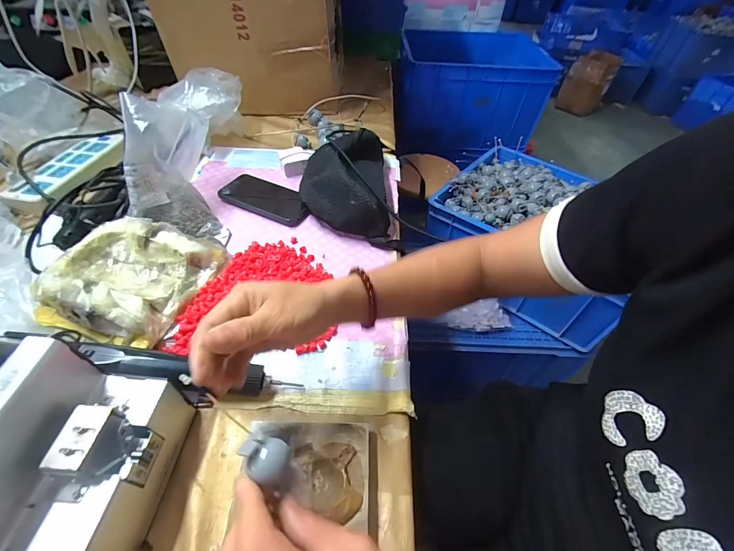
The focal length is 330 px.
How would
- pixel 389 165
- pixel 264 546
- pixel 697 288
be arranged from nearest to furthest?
pixel 264 546 → pixel 697 288 → pixel 389 165

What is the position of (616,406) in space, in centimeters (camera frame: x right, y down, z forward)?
(16.3, 8.5, 21.3)

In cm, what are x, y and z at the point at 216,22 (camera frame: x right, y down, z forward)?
(-37.6, -63.1, 81.9)

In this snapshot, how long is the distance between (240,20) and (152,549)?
103.7 cm

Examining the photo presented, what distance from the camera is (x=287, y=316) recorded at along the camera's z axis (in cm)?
24.1

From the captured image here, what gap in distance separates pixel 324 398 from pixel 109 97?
126.4 centimetres

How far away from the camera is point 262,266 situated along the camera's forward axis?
0.477 meters

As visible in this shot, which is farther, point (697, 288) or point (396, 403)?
point (396, 403)

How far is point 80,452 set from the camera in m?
0.234

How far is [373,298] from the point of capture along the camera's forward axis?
0.986 ft

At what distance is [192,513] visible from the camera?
29.1 cm

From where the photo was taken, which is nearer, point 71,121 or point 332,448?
point 332,448

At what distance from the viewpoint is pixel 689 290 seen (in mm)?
182

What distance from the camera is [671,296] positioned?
0.189m

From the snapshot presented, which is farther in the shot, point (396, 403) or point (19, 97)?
point (19, 97)

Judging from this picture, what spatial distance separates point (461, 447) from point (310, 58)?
90.0 cm

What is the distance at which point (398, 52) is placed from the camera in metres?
1.470

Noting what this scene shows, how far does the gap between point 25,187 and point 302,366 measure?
0.624 metres

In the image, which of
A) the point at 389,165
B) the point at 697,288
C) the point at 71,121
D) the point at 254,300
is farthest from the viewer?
the point at 71,121

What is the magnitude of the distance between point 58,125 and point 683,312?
1169mm

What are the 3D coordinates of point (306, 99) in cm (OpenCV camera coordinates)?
(-17.5, -50.9, 94.8)

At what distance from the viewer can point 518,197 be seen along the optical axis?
88.0cm

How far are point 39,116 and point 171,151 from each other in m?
0.566
